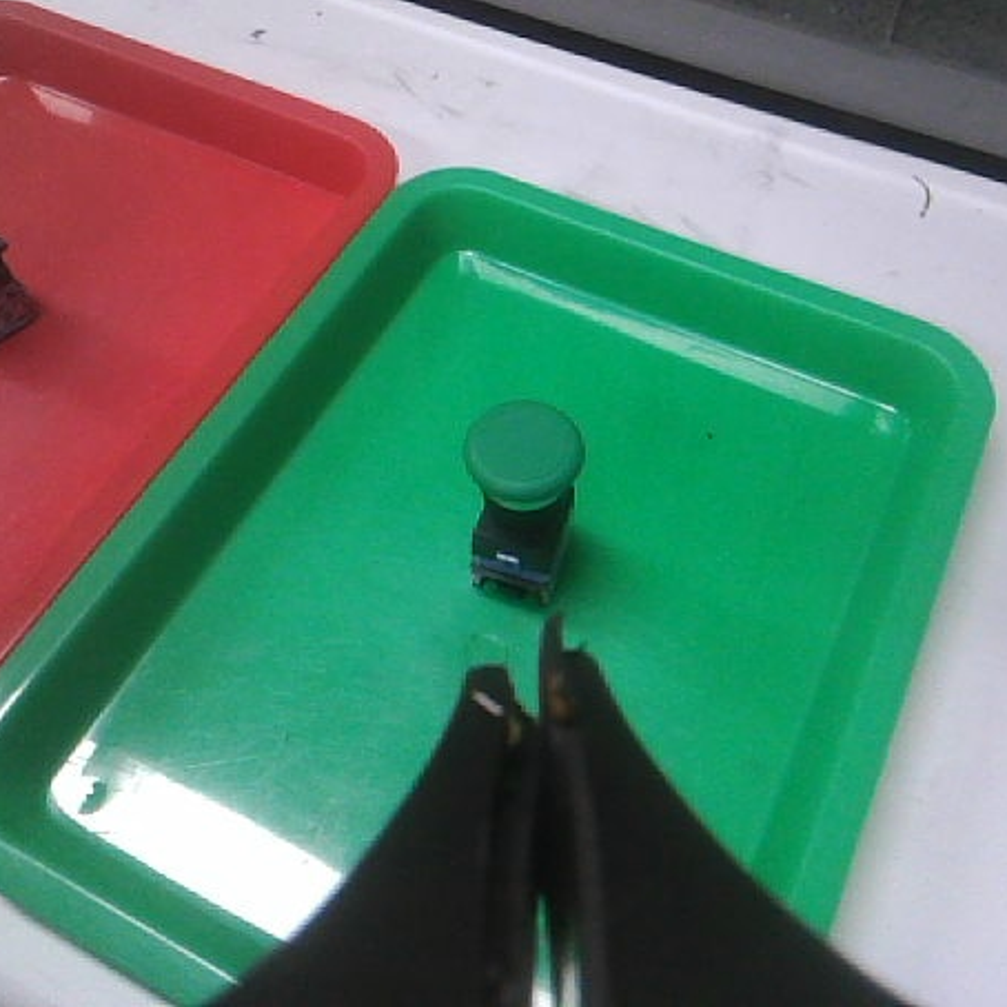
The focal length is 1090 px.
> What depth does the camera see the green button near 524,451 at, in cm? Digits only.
34
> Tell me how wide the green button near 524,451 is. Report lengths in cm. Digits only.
4
